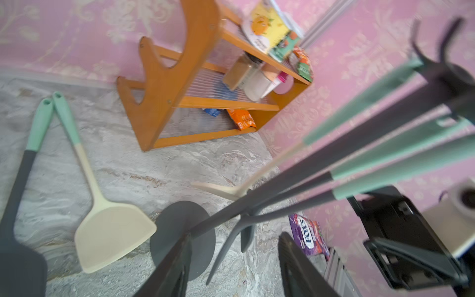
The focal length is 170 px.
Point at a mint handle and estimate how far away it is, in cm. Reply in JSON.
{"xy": [61, 106], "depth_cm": 31.2}
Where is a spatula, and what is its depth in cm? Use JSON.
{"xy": [116, 227], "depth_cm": 25.8}
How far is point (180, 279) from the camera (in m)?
0.077
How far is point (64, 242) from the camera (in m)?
0.236
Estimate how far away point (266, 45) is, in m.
0.318
